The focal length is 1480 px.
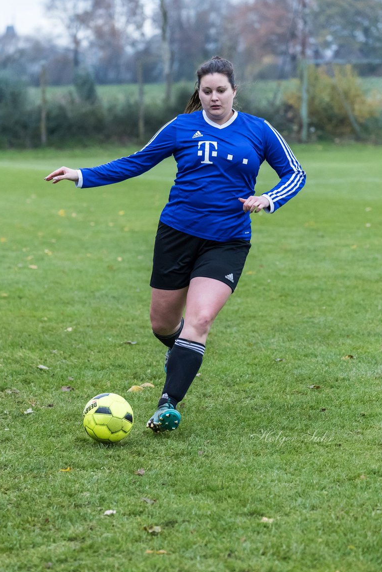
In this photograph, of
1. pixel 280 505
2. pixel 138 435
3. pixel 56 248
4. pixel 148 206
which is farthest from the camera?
pixel 148 206

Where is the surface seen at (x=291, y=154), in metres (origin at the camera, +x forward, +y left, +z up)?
(10.02, -0.68, 0.89)

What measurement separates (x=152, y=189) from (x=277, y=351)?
30779 mm

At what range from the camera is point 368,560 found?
6197 millimetres

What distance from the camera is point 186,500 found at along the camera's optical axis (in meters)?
7.32

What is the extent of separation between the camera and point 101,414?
8.77 meters

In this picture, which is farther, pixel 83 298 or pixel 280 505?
pixel 83 298

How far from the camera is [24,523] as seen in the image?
690 centimetres

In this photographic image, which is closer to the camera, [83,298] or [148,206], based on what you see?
[83,298]

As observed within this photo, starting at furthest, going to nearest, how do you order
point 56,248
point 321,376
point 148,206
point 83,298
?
point 148,206
point 56,248
point 83,298
point 321,376

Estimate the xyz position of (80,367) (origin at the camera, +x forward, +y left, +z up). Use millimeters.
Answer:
(12267, 917, -671)

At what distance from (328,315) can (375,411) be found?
581 cm

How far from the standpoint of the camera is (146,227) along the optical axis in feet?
94.4

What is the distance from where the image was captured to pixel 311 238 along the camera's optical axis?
84.5 feet

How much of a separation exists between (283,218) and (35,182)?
54.3ft

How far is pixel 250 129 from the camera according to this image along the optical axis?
9.75 meters

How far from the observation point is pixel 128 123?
75.4 metres

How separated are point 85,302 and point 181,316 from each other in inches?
263

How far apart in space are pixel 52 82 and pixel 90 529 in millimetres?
73553

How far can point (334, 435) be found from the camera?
914 centimetres

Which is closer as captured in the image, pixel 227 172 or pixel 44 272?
pixel 227 172

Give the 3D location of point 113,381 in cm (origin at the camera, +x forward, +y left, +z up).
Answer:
(1144, 60, -74)

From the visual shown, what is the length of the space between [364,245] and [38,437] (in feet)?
51.0
